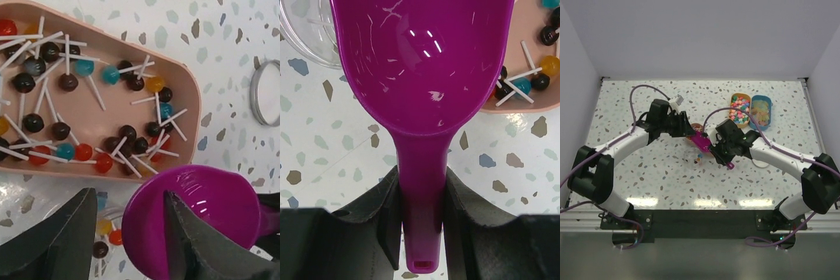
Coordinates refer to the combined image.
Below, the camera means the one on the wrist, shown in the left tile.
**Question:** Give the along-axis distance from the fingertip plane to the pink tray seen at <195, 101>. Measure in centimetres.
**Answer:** approximately 13.4 cm

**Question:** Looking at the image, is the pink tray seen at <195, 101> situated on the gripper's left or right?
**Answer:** right

